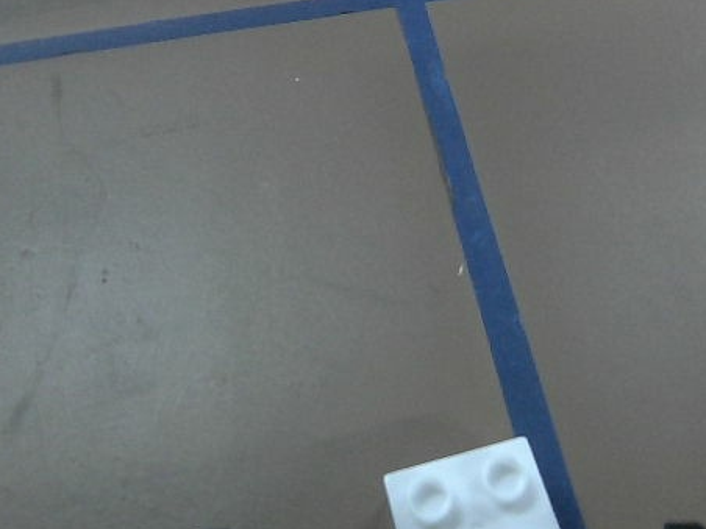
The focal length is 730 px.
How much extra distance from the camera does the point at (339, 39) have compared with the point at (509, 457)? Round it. Roughly 4 in
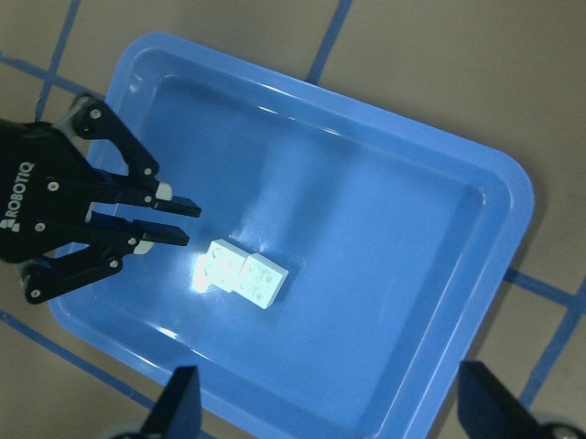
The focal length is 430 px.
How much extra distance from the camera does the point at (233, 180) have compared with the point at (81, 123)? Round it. Roughly 5 in
